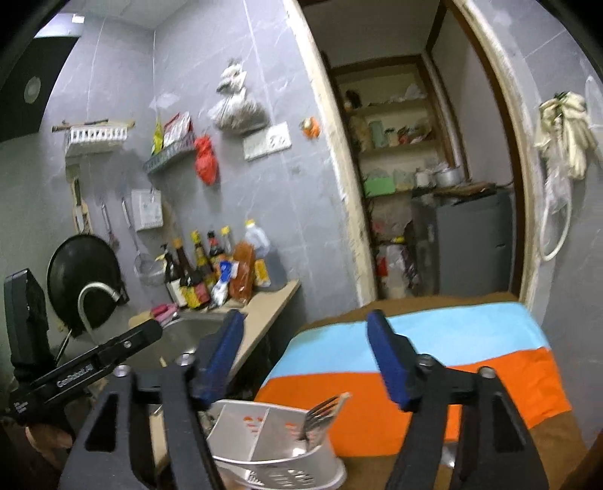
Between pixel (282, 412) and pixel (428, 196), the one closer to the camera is pixel (282, 412).
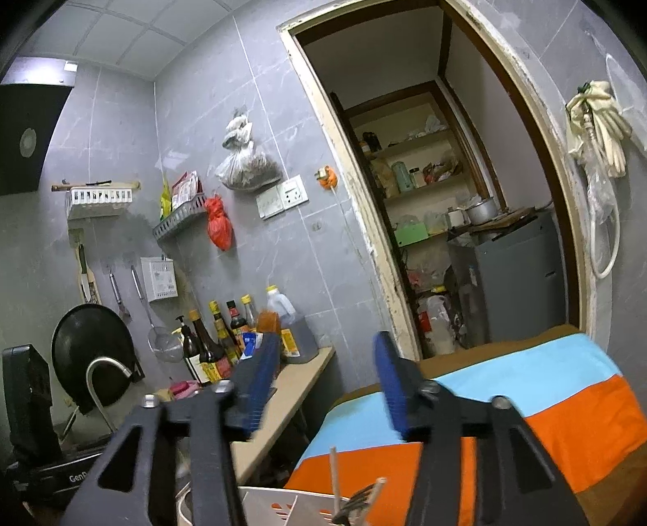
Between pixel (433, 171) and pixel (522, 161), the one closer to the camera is pixel (522, 161).
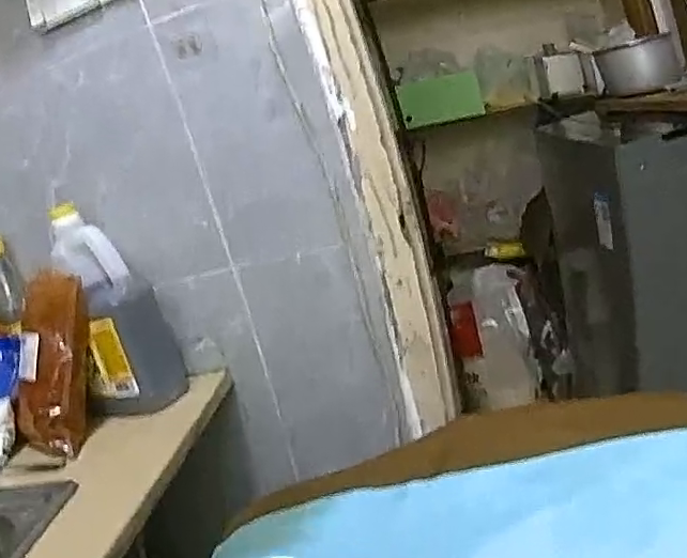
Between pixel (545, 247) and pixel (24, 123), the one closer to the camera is pixel (24, 123).
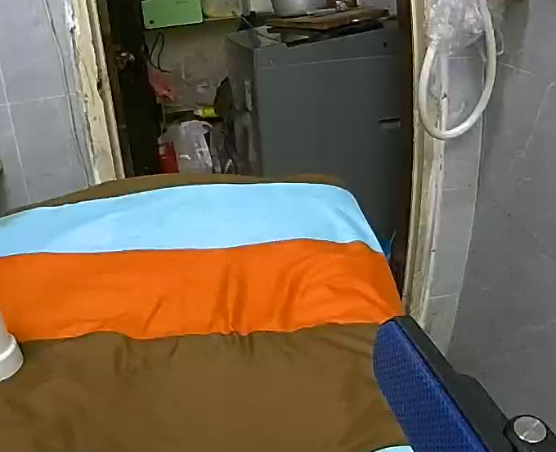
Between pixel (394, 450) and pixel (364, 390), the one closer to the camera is pixel (394, 450).
